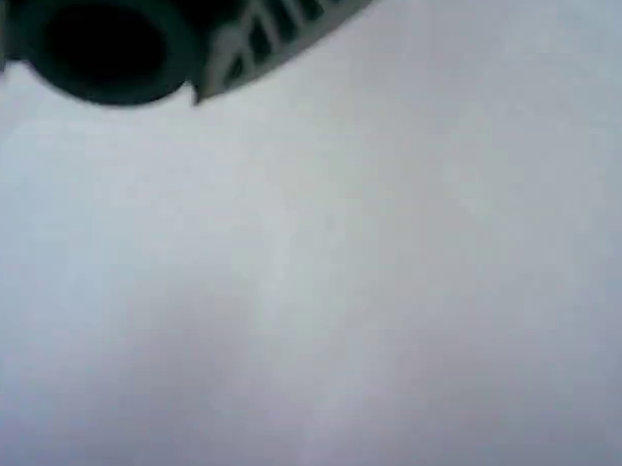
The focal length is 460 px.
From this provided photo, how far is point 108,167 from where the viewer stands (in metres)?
0.194

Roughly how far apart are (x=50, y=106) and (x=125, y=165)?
36 mm

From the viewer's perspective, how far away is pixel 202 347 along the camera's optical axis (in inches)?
9.15

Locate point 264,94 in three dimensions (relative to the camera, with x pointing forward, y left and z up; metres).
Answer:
(0.178, 0.018, 0.054)

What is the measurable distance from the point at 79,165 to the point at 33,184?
24 mm

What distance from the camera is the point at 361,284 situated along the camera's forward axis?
0.211 metres

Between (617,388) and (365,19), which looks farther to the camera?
(617,388)

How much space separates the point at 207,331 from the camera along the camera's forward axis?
22.8cm

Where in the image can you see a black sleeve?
(172, 68)

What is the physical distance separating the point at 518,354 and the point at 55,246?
0.223m

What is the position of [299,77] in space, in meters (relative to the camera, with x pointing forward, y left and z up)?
(0.174, 0.004, 0.059)

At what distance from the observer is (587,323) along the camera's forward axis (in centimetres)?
21.3

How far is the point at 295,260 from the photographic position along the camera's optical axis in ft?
0.682

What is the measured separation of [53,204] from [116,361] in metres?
0.088

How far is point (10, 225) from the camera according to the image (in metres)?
0.209

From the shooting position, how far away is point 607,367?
8.80 inches
